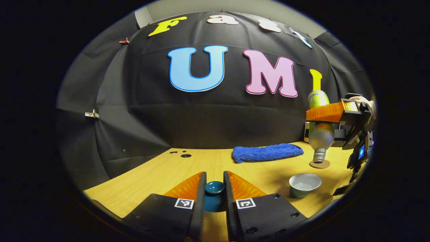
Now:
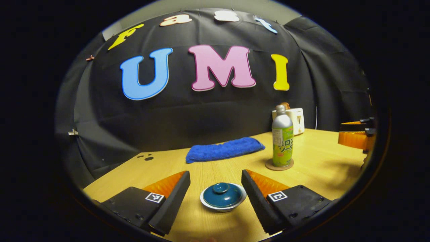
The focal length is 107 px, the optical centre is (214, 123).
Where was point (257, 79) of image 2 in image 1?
[298, 90]
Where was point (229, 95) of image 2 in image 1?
[275, 103]
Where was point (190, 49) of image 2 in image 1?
[245, 52]
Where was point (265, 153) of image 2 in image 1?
[305, 157]
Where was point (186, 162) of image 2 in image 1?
[235, 161]
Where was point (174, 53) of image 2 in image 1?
[228, 53]
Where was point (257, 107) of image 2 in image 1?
[295, 117]
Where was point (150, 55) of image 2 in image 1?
[204, 49]
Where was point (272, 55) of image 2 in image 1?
[310, 70]
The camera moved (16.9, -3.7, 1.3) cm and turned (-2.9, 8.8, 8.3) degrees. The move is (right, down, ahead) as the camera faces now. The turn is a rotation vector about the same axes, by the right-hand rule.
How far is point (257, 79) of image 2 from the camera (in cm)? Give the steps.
Match in image 1: (298, 90)
Lens distortion: too large to triangulate
Depth by eye ~ 58.0 cm
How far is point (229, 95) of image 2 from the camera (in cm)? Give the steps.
Match in image 1: (275, 103)
Lens distortion: too large to triangulate
Depth by eye ~ 58.6 cm
